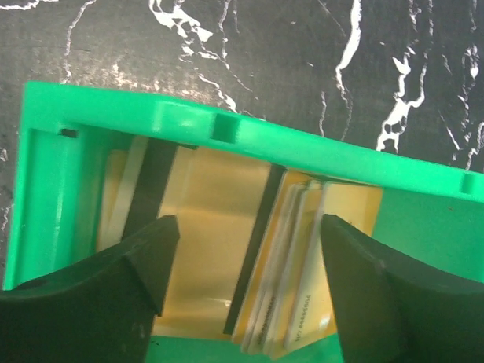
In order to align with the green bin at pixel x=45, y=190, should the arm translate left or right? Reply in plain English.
From the hand's current position, the green bin at pixel x=45, y=190 is to the left.
